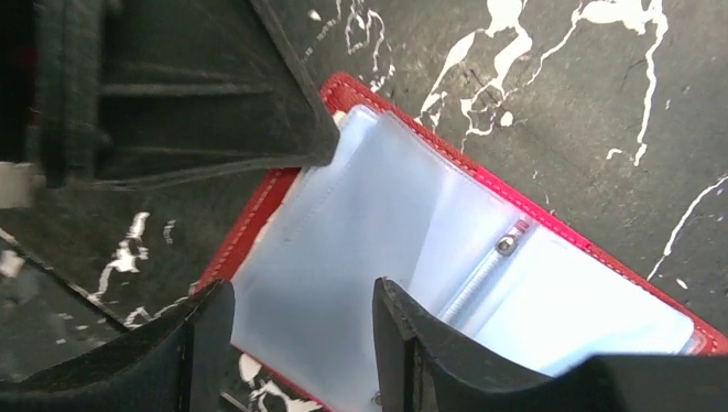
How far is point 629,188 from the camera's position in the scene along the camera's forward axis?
0.162 metres

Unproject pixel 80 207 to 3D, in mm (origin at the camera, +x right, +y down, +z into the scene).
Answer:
(-110, 1, 177)

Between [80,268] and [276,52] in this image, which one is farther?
[80,268]

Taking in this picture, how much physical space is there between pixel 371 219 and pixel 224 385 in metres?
0.089

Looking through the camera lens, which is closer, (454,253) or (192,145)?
(192,145)

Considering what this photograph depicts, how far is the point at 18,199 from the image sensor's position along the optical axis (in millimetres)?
79

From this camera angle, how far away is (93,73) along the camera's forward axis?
0.288ft

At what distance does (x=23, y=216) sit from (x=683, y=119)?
0.783 ft

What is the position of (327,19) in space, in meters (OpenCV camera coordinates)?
(-0.012, -0.062, 0.162)

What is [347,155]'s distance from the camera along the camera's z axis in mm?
166

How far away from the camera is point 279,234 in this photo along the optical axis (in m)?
0.173

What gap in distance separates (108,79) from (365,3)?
0.302ft

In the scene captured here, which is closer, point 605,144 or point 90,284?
point 605,144

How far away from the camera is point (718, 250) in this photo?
0.534 ft

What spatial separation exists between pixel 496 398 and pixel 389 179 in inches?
4.84

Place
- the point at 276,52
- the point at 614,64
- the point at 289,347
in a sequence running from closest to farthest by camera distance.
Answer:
the point at 276,52, the point at 614,64, the point at 289,347

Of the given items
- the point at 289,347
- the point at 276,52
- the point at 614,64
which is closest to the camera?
the point at 276,52

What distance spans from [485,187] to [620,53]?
5.7cm

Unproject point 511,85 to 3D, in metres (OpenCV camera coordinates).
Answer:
(0.047, -0.039, 0.161)

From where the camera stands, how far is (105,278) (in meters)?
0.180

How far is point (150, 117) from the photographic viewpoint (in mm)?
112

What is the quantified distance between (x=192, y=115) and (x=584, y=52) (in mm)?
121

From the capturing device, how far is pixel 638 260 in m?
0.165
